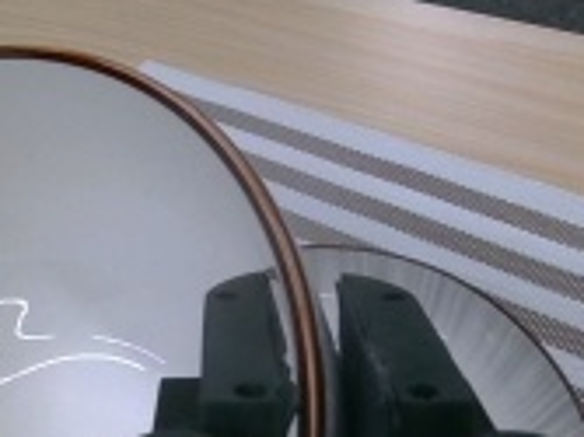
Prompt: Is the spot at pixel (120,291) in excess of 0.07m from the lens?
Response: yes

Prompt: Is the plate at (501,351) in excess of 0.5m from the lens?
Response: no

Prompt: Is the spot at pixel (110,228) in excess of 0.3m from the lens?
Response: no

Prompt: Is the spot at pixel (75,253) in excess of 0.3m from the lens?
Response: no

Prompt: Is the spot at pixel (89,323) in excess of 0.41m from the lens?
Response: no

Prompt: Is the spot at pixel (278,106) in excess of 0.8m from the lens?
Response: no

